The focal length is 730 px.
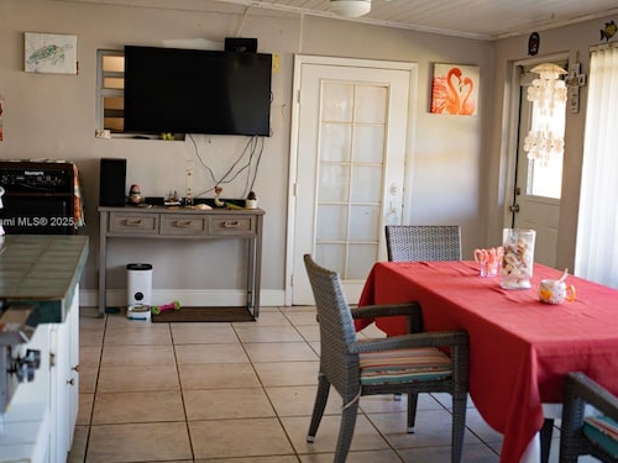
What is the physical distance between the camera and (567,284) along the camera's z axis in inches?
135

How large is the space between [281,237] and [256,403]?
233 centimetres

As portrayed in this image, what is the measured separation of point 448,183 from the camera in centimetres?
635

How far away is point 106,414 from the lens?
11.9ft

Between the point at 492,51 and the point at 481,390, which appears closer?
the point at 481,390

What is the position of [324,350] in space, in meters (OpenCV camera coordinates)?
(0.07, 0.52, 3.22)

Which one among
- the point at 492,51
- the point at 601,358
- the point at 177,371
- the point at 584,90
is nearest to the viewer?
the point at 601,358

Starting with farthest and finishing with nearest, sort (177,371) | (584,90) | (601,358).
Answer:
1. (584,90)
2. (177,371)
3. (601,358)

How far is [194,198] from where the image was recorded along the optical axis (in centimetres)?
580

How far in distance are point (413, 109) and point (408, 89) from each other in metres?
0.17

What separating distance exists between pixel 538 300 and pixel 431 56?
3.51 meters

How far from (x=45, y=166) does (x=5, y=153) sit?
0.59 meters

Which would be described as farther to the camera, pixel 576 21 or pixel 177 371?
pixel 576 21

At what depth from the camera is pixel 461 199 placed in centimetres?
639

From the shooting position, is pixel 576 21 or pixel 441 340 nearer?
pixel 441 340

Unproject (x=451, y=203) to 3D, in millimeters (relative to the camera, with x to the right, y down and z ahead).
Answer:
(1254, -250, 6380)

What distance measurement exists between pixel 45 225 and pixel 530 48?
3.93 m

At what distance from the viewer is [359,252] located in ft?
20.5

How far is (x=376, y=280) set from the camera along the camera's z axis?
397 cm

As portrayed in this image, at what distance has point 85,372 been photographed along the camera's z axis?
167 inches

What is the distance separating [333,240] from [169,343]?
184 centimetres

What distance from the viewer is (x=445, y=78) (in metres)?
6.17

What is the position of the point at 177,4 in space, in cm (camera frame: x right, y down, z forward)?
(-101, -174, 556)
